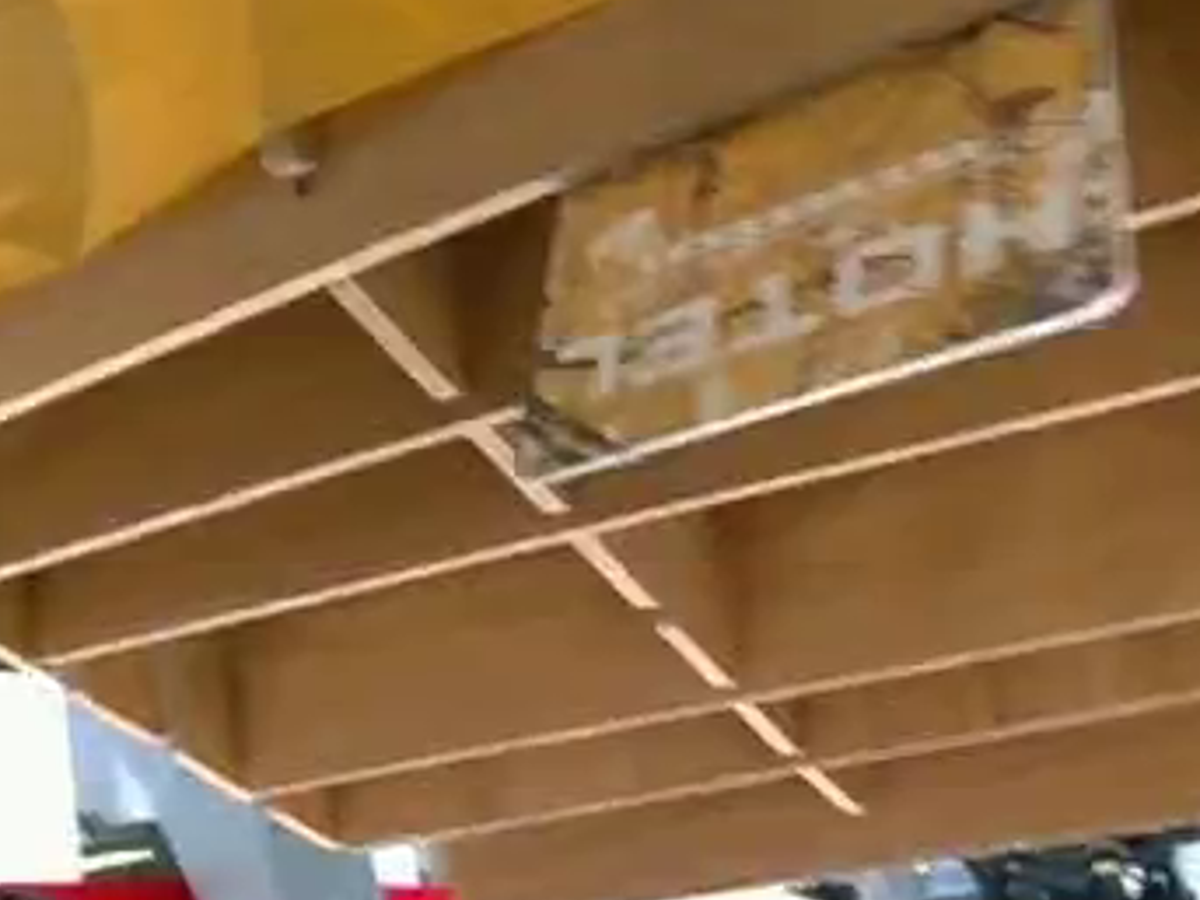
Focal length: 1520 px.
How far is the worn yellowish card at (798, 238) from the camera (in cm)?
13.5
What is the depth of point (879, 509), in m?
0.24
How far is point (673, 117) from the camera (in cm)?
14.4
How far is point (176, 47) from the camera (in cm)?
17.3
